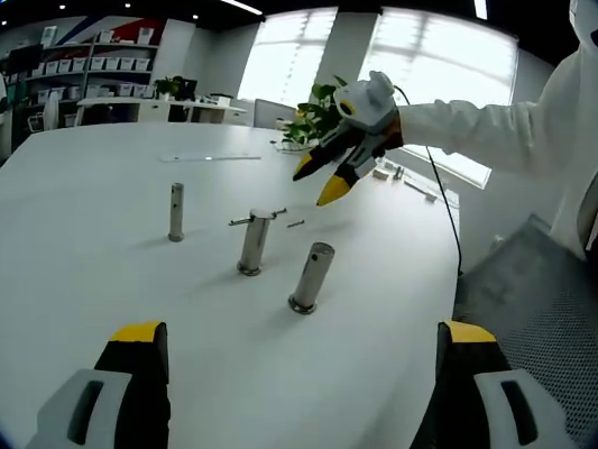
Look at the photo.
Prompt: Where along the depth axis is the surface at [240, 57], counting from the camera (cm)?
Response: 370 cm

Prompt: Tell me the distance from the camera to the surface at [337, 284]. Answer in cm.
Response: 26 cm

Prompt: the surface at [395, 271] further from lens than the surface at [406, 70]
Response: nope

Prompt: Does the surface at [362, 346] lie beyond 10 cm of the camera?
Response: yep

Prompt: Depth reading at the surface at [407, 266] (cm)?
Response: 34 cm

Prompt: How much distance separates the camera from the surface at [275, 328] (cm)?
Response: 18 cm

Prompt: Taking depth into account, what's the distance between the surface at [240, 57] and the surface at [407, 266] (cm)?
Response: 489 cm

